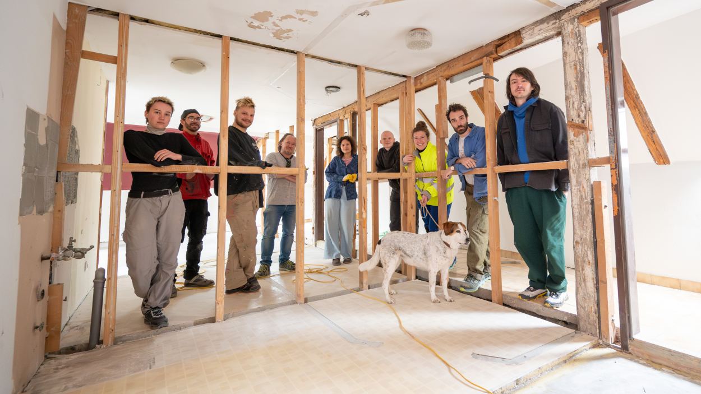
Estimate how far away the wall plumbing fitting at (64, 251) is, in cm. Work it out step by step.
Edges: (41, 255), (92, 249)
True size ~ 29.1 cm
Apparent size = sqrt((92 - 41)**2 + (255 - 249)**2) = 51 px
Focal length ~ 300 px
Distance from the camera = focal length * true size / apparent size = 300 * 29.1 / 51 = 171.2 cm
